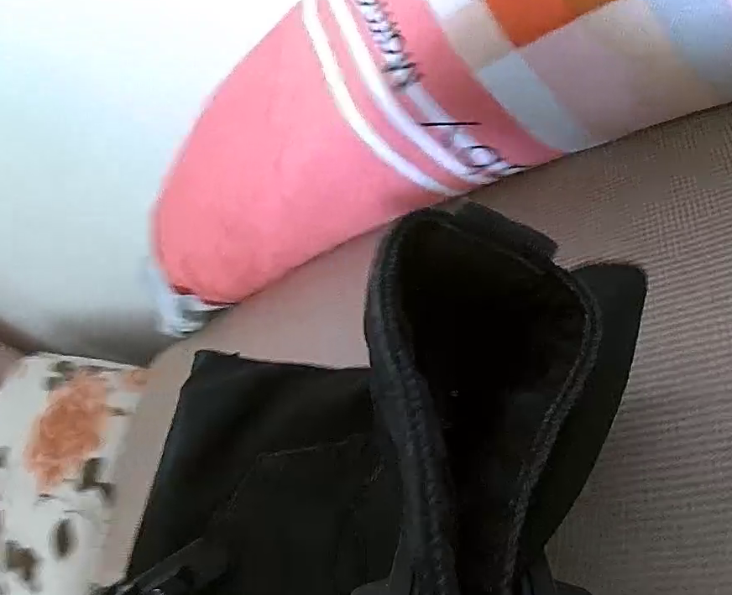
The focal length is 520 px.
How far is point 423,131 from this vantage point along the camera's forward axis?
0.259 m

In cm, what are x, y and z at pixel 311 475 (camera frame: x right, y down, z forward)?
(-2.5, 7.5, 21.4)

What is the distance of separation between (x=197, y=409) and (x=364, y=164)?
0.161 m

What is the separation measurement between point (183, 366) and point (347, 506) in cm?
42.5

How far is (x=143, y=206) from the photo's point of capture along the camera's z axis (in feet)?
1.793

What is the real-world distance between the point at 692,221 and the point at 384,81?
0.527 ft

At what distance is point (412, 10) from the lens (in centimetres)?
22.3

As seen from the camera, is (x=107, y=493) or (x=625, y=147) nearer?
(x=625, y=147)

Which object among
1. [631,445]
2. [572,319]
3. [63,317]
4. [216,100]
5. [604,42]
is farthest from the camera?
[63,317]

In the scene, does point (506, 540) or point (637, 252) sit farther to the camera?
point (637, 252)

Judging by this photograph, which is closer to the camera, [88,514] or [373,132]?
[373,132]

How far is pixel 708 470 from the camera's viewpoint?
0.443 ft

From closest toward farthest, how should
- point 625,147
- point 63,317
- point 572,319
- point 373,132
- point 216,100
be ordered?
point 572,319 < point 625,147 < point 373,132 < point 216,100 < point 63,317

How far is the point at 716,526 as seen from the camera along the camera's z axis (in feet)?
0.403

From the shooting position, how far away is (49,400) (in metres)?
0.700

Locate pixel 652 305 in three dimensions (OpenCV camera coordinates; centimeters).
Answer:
(11.3, -0.1, 18.5)

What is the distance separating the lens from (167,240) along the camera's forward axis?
1.555ft

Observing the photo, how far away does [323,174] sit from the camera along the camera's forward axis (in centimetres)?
31.7

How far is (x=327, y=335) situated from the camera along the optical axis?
353 mm

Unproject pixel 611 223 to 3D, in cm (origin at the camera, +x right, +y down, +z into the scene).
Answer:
(11.2, -3.9, 22.2)

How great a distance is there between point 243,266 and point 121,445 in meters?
0.370

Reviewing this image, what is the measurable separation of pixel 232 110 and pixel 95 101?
0.195 metres

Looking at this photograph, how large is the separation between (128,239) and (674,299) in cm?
60.2
